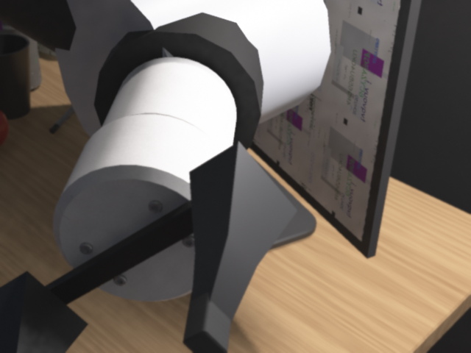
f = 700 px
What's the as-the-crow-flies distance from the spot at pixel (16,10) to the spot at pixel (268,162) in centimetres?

30.8

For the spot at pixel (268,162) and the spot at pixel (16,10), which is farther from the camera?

spot at pixel (268,162)

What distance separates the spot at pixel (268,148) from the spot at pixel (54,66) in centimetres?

57.0

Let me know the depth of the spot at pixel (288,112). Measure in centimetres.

58.3

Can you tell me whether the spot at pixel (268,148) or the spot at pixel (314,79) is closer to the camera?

spot at pixel (314,79)

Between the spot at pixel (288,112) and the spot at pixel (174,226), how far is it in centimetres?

35.4

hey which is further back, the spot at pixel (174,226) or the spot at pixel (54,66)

spot at pixel (54,66)

